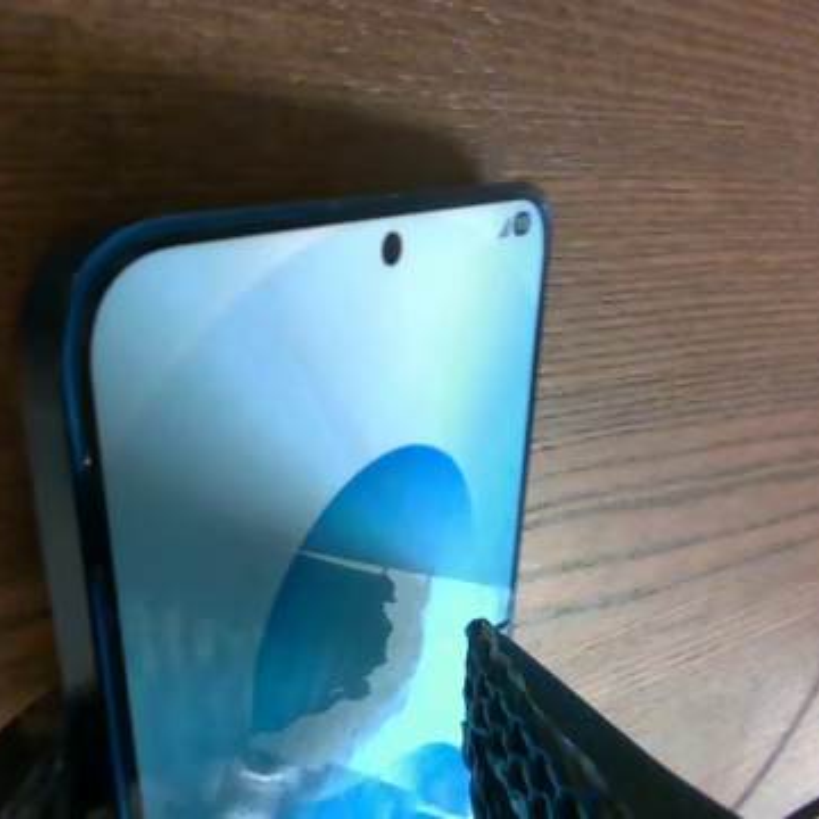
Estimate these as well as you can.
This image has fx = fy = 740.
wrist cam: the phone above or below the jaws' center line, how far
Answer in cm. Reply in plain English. Relative to where the jaws point in the wrist view, the phone is 4.3 cm up.
